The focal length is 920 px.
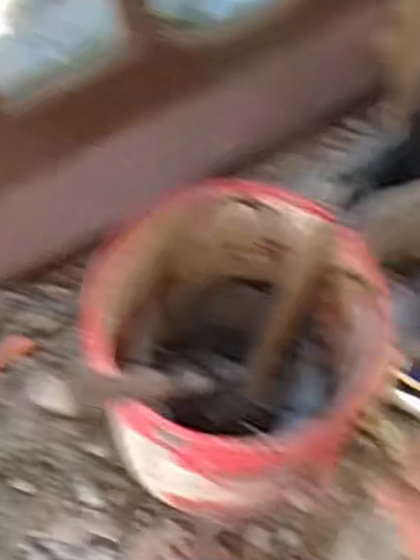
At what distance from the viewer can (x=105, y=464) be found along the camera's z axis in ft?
4.024

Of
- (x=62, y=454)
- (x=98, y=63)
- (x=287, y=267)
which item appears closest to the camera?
(x=98, y=63)

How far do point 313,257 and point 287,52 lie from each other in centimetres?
25.7

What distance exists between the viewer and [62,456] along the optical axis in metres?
1.196

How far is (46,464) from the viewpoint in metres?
1.193

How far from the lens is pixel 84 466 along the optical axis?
47.68 inches

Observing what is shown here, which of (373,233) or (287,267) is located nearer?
(287,267)

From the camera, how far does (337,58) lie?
3.865ft

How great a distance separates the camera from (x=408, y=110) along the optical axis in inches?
50.57

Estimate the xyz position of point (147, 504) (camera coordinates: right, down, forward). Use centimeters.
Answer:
(-8.6, 30.9, 124.8)

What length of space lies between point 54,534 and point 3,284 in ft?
1.221

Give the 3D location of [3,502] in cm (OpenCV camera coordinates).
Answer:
(-27.0, 29.0, 118.8)

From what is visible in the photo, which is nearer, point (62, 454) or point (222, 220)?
point (222, 220)

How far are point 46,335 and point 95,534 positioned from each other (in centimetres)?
30.0

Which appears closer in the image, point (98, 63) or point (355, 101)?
point (98, 63)

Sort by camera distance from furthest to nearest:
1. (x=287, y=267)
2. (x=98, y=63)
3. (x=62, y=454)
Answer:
(x=62, y=454) > (x=287, y=267) > (x=98, y=63)

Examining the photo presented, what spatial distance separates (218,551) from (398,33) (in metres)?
0.697

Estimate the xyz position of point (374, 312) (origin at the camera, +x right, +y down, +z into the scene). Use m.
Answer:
(0.182, 0.036, 1.006)

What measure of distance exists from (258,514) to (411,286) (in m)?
0.400

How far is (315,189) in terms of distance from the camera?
138.0 centimetres

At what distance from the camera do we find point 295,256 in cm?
106.5

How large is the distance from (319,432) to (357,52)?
483 mm

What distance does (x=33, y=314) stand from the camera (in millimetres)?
1343
